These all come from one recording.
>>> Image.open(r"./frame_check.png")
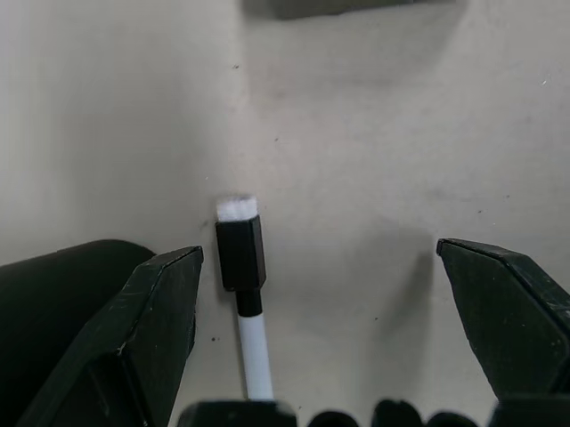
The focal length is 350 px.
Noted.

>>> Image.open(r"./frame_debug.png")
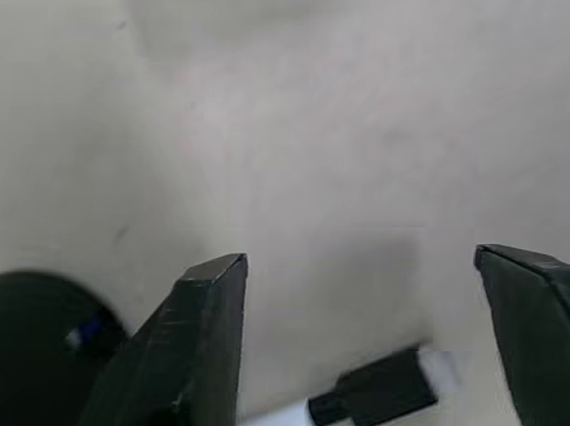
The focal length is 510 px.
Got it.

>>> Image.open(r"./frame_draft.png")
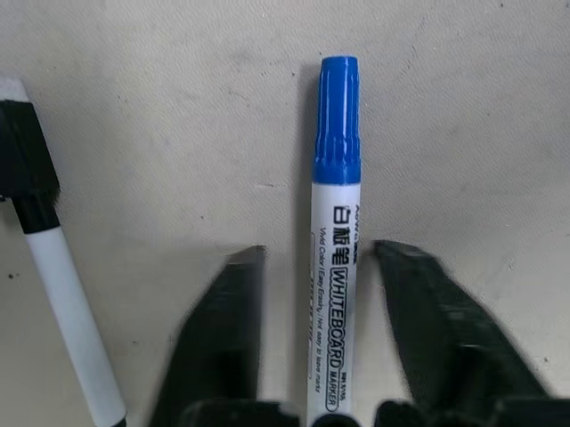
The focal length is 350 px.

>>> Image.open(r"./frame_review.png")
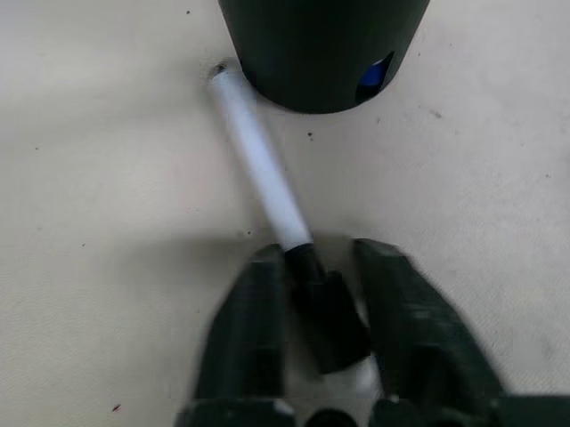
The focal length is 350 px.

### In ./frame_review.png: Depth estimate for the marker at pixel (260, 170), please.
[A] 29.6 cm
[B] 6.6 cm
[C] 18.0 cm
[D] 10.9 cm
D

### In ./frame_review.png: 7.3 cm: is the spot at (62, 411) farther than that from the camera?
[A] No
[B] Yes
B

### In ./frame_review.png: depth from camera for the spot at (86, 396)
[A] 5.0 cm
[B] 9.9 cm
B

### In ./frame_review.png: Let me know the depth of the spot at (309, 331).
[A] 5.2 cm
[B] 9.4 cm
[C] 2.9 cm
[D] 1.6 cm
B

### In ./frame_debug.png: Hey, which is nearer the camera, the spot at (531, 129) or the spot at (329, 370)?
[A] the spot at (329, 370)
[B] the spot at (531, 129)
B

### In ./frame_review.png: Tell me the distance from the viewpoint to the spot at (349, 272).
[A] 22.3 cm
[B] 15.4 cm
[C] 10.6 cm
C

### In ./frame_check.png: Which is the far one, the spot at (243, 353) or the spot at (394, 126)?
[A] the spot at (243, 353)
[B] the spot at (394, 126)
A

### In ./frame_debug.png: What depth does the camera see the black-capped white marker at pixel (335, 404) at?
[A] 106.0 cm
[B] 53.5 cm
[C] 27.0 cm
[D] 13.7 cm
D

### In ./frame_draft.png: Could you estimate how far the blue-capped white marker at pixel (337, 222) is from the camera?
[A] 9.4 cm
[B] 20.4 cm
A

